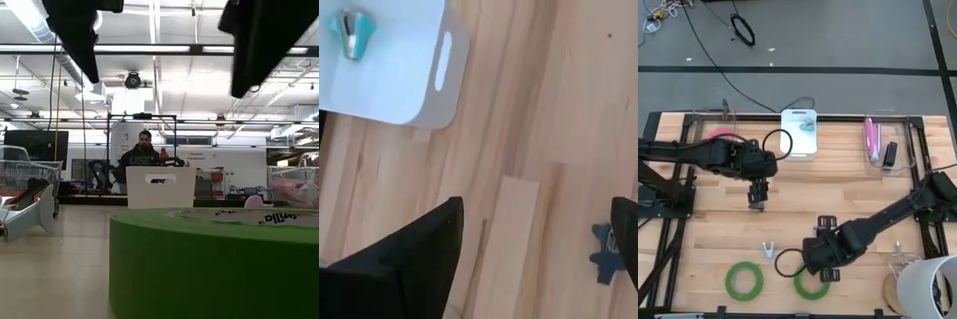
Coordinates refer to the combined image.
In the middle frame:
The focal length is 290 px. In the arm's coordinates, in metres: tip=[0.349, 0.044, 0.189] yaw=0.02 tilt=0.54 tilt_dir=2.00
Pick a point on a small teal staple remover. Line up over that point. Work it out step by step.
Small teal staple remover: at (349, 35)
Where the gripper would land: (568, 207)
Offset right in the image ~ -0.257 m
Offset up in the image ~ 0.209 m
Image right, in the arm's axes = (cos(yaw), sin(yaw)) = (cos(0.02), sin(0.02)) = (1.000, 0.020)
Image up, in the arm's axes = (-sin(yaw), cos(yaw)) = (-0.020, 1.000)
Move = offset right * image right + offset up * image up = -0.257 * (1.000, 0.020) + 0.209 * (-0.020, 1.000) = (-0.261, 0.204) m
Goal = tip + move = (0.349, 0.044) + (-0.261, 0.204) = (0.088, 0.248) m
Length of the move = sqrt((-0.261)**2 + 0.204**2) = 0.331 m
Lined up before the move (within 0.02 m)? 0.331 >= 0.02, so no
